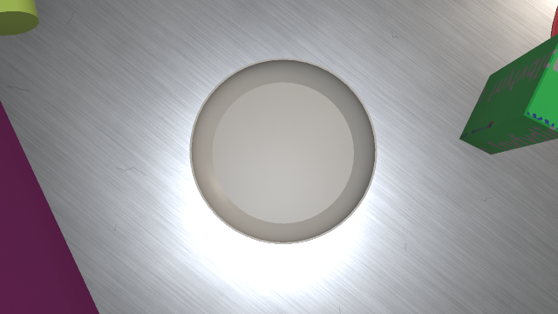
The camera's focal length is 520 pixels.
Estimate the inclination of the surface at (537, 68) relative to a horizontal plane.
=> About 90 deg
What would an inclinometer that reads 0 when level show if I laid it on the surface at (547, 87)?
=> About 0 deg
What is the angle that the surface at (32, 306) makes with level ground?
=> About 90 deg
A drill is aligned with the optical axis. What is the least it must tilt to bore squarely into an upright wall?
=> About 85 deg
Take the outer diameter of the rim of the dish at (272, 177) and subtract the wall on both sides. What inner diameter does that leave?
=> About 9.9 cm
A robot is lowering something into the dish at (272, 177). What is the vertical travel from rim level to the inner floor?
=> About 1.3 cm
